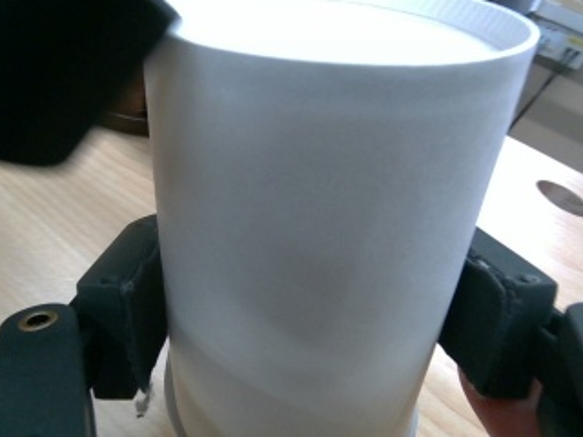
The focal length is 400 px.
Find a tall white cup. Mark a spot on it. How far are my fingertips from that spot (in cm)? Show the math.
Where the fingertips would meet: pixel (294, 248), depth ≈ 11.2 cm
Tall white cup: pixel (332, 104), depth ≈ 4.3 cm
Ahead = object depth - fingertip depth = 4.3 - 11.2 = -6.9 cm
Right of the fingertips ≈ -0.1 cm
Down from the fingertips ≈ -2.1 cm
Straight-line distance = √(ahead² + right² + down²) = √((-6.9)² + (-0.1)² + (-2.1)²) = 7.2 cm
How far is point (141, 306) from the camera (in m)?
0.072
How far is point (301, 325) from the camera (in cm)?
6.0
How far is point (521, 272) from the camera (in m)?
0.071
